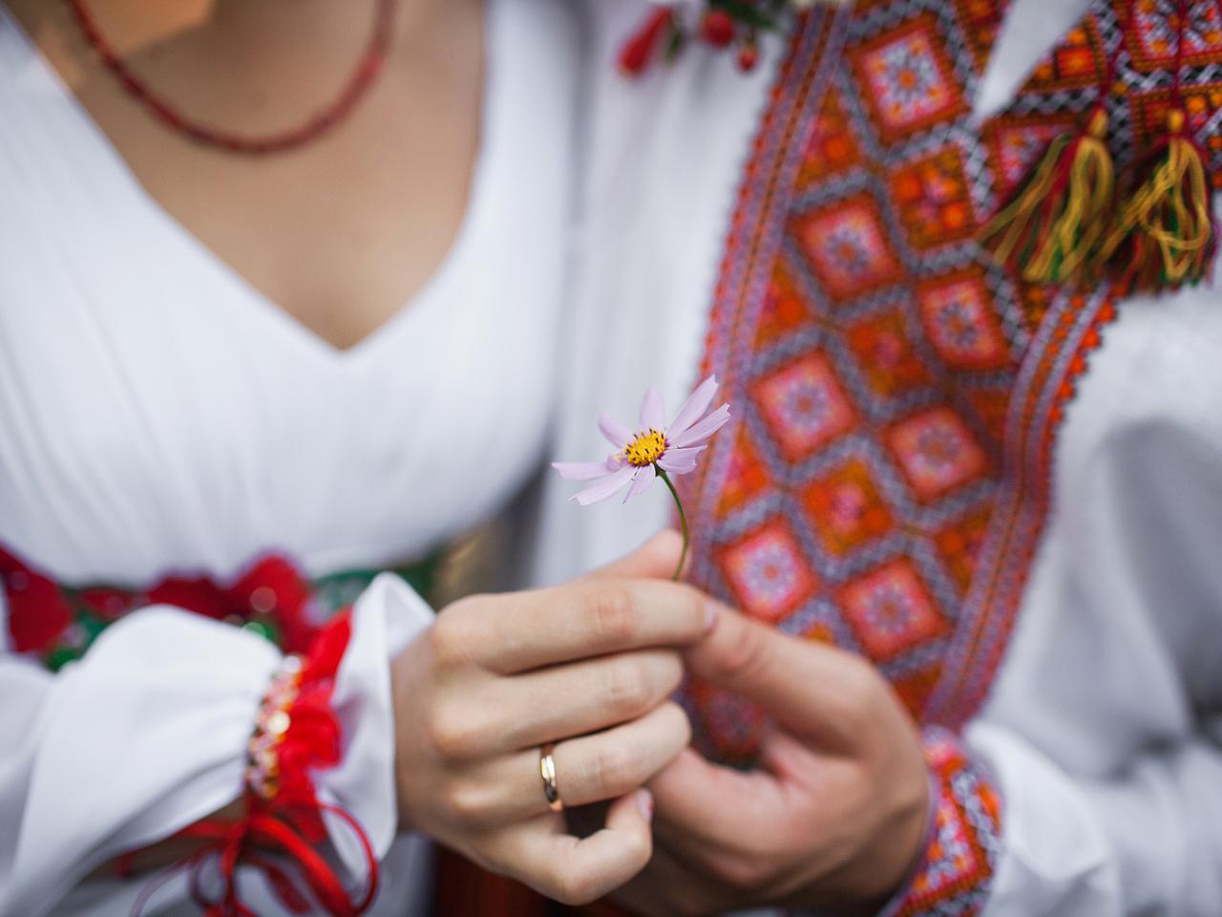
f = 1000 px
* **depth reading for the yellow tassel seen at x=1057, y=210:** 34.3 cm
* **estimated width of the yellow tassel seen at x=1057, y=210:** 3.2 cm
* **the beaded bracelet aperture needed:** 1.1 cm
